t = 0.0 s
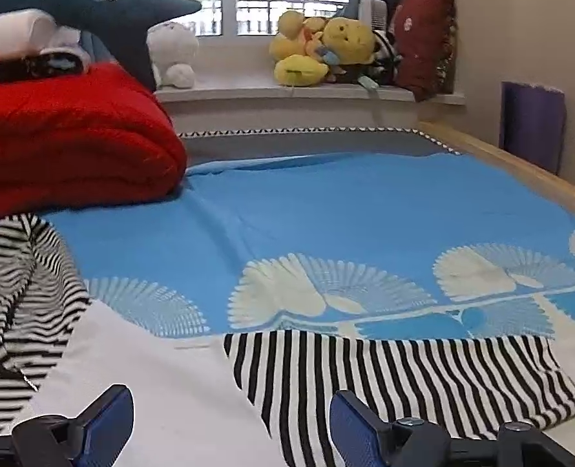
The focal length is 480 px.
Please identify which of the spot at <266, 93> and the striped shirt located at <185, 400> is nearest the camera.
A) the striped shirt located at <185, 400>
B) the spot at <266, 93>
A
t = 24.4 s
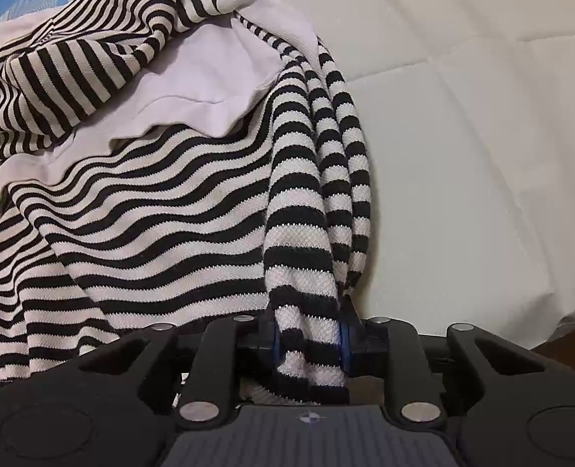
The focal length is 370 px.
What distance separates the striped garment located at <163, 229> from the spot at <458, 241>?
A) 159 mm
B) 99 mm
A
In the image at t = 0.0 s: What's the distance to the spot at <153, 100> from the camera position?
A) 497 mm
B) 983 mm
B
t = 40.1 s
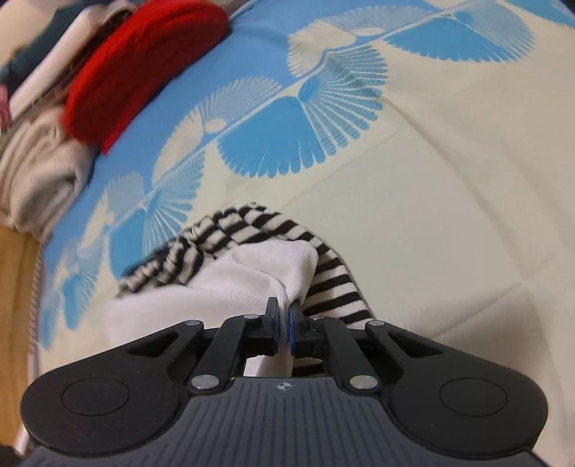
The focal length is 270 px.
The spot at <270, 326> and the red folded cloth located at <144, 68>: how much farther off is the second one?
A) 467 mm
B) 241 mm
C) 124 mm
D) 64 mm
A
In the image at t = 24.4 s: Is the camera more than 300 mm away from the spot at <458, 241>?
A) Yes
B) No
B
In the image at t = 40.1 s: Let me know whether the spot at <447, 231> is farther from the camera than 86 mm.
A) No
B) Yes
B
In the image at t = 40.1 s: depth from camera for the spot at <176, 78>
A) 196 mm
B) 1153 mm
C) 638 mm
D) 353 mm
C
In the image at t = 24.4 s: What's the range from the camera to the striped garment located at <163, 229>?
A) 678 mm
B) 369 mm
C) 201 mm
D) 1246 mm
C
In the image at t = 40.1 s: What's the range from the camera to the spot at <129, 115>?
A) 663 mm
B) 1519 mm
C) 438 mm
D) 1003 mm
A
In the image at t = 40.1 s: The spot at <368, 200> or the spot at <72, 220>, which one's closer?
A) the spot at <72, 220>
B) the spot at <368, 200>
B
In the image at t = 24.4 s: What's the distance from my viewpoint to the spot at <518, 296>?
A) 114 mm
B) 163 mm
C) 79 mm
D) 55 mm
B
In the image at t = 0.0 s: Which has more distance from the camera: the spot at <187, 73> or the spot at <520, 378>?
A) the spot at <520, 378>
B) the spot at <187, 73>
B
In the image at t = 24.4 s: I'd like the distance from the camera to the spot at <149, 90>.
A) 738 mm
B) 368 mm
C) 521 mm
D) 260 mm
D
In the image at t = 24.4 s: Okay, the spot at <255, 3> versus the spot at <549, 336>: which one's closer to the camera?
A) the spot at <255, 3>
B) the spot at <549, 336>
B
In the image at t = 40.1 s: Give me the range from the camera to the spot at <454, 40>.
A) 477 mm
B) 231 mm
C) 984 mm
B
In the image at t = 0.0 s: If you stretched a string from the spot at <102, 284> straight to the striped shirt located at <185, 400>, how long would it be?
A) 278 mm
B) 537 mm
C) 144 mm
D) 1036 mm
A
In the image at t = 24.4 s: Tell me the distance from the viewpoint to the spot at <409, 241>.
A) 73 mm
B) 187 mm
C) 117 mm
B
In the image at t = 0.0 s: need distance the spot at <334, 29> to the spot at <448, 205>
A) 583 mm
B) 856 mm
B
